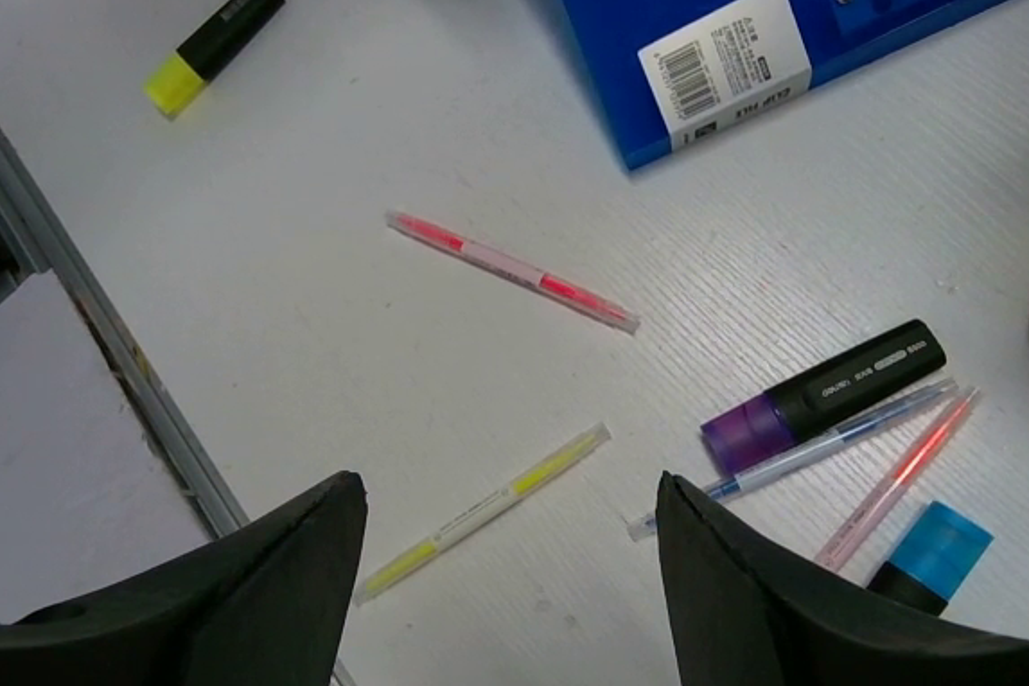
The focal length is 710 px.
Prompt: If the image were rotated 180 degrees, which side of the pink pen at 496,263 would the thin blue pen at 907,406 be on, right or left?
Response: Left.

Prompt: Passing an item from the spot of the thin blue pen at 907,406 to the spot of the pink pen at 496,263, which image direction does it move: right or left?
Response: Left.

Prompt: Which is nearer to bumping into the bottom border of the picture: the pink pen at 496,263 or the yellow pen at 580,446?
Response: The yellow pen.

